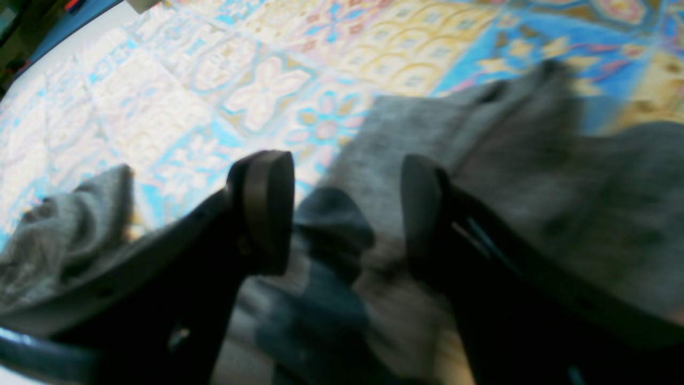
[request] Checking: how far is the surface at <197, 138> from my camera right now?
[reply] Its depth is about 255 mm.
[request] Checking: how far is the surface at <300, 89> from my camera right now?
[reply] Its depth is about 235 mm.
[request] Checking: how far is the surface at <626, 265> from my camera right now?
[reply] Its depth is about 93 mm.
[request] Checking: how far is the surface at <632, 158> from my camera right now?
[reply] Its depth is about 112 mm.
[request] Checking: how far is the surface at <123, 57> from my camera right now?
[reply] Its depth is about 433 mm.
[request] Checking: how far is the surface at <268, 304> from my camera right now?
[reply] Its depth is about 130 mm.
